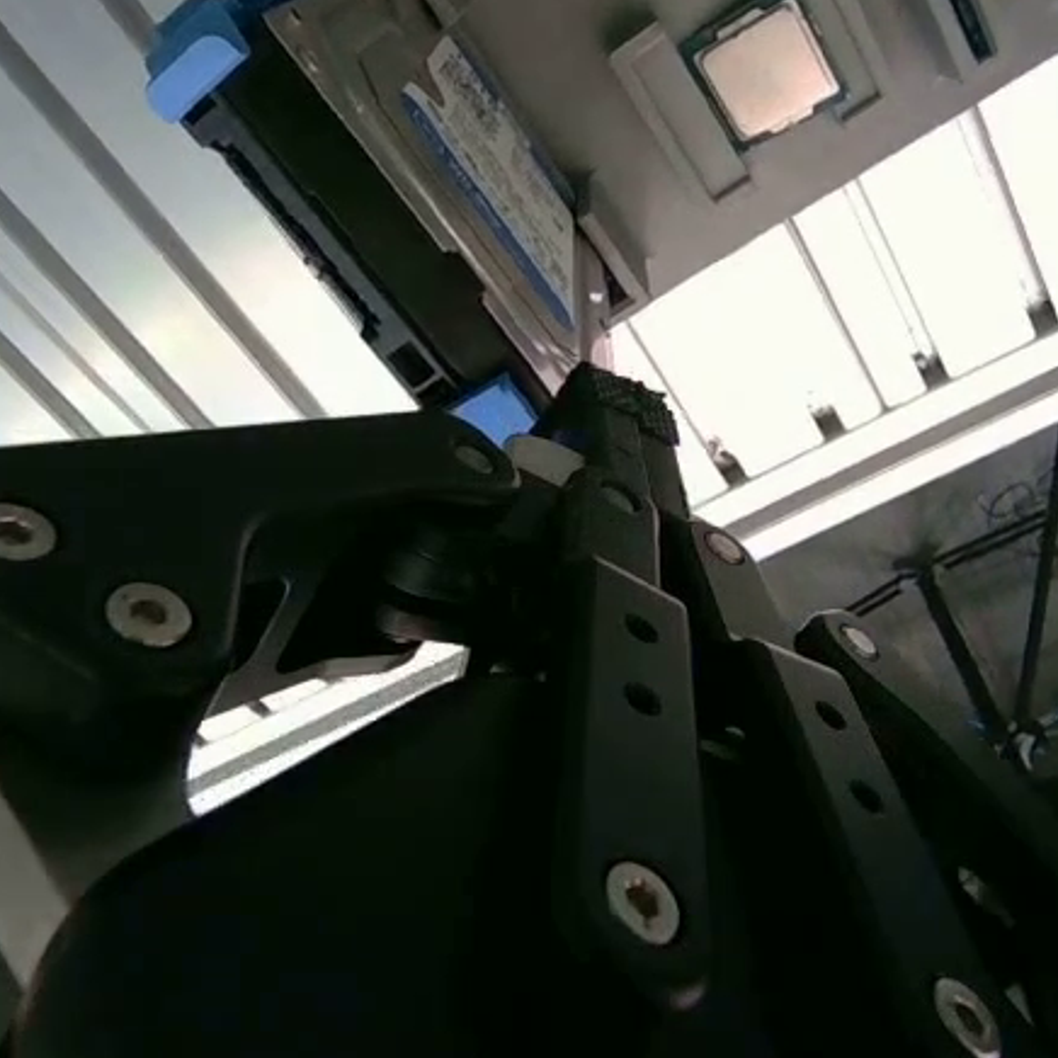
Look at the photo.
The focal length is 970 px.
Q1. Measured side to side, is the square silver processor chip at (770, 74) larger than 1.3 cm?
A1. yep

